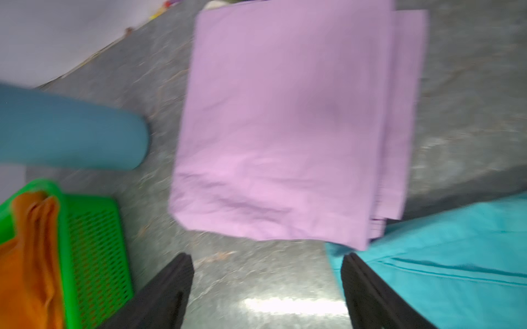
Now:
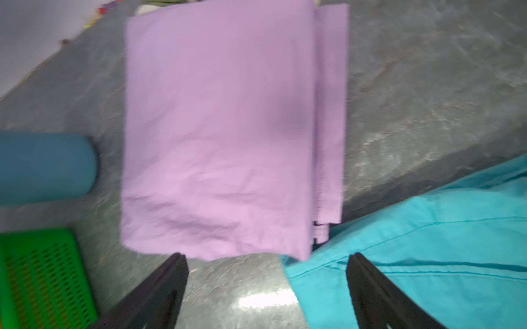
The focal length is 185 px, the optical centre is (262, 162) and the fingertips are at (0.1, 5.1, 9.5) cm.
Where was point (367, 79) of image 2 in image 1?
[432, 85]
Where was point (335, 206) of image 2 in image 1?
[395, 202]
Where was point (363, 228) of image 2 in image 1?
[422, 228]
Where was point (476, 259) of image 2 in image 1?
out of view
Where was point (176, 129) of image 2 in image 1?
[236, 114]
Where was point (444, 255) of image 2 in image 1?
[509, 265]
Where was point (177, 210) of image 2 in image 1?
[230, 190]
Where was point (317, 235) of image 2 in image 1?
[372, 229]
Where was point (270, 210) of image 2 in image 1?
[330, 198]
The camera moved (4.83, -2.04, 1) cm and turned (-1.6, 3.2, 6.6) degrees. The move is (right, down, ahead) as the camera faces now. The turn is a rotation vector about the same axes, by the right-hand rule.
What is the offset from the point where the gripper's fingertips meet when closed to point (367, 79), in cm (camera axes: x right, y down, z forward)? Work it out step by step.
Match in image 1: (432, 85)
Lens distortion: small
Corrected for the turn = (432, 85) rotated by (1.6, -3.2, -6.6) degrees = (406, 65)
Disparity in x = 406 - 367 = 39 px
Pixels from centre = 406 - 262 = 144 px
Depth = (focal length · move right - pixels from centre · move ahead) / disparity = (185 · 4.83 - 144 · 1) / 39 = (893.55 - 144) / 39 = 749.55 / 39 = 19.2 cm
Right of the camera ≈ 11.0 cm
Down from the camera ≈ -8.0 cm
From the fingertips = (right, down, depth) - fingertips = (11.0, -8.0, 19.2) - (0.1, 5.1, 9.5) = (10.9, -13.1, 9.7) cm
Is that point where the fingertips would close? no
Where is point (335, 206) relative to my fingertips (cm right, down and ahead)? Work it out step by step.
Match in image 1: (395, 202)
Lens distortion: small
Corrected for the turn = (395, 202) rotated by (1.6, -3.2, -6.6) degrees = (383, 181)
Disparity in x = 383 - 335 = 48 px
Pixels from centre = 383 - 262 = 121 px
Depth = (focal length · move right - pixels from centre · move ahead) / disparity = (185 · 4.83 - 121 · 1) / 48 = (893.55 - 121) / 48 = 772.55 / 48 = 16.1 cm
Right of the camera ≈ 6.3 cm
Down from the camera ≈ 3.6 cm
From the fingertips = (right, down, depth) - fingertips = (6.3, 3.6, 16.1) - (0.1, 5.1, 9.5) = (6.2, -1.5, 6.6) cm
Is that point where the fingertips would close? no
